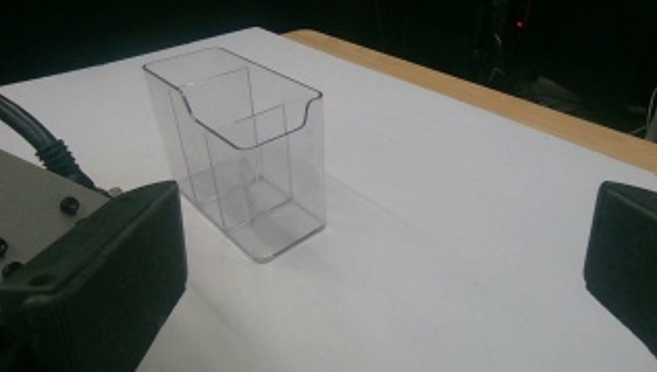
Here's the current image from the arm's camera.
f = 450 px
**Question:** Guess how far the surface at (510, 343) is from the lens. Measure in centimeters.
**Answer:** 24.3cm

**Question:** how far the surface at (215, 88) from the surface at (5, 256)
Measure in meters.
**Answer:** 0.207m

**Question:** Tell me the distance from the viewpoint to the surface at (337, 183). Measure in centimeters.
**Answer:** 37.1cm

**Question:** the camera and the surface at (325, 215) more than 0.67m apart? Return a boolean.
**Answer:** false

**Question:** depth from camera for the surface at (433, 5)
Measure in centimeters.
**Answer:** 154.7cm

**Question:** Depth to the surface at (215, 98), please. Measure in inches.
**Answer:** 12.4in

